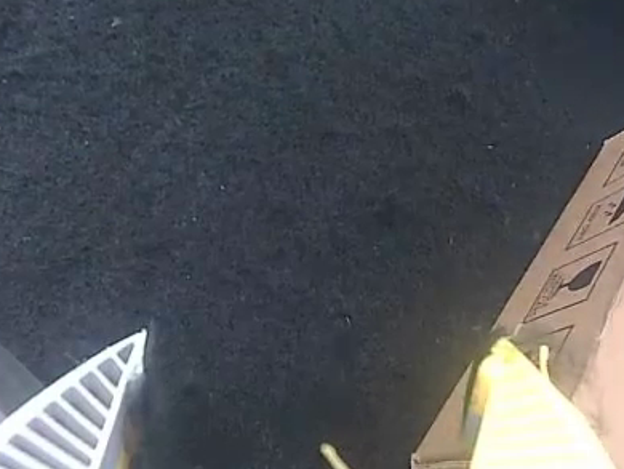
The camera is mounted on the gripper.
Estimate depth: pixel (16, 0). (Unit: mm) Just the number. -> 187
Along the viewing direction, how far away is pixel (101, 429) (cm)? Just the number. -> 11.1
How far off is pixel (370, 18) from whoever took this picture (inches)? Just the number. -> 9.5
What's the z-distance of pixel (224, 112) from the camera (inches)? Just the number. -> 8.0
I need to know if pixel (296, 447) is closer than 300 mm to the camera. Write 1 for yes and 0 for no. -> 1
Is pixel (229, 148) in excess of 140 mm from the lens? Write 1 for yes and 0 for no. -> 1
